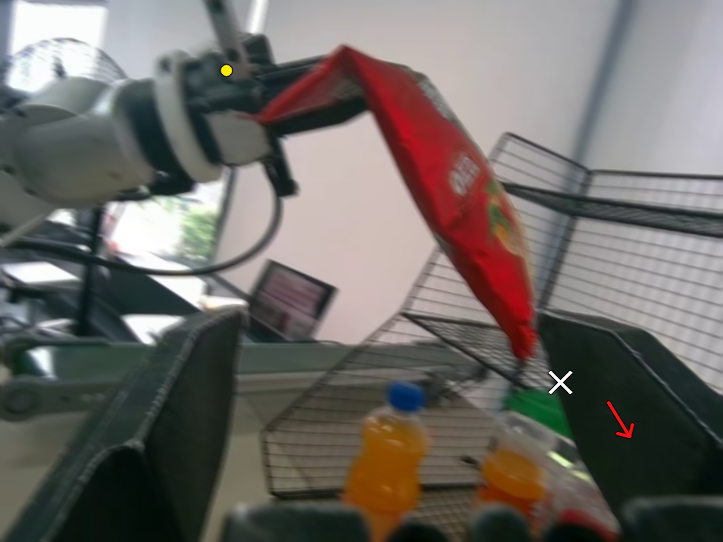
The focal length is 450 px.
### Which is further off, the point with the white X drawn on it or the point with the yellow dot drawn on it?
The point with the yellow dot drawn on it, it's more distant.

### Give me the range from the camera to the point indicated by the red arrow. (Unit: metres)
0.071 meters from the camera.

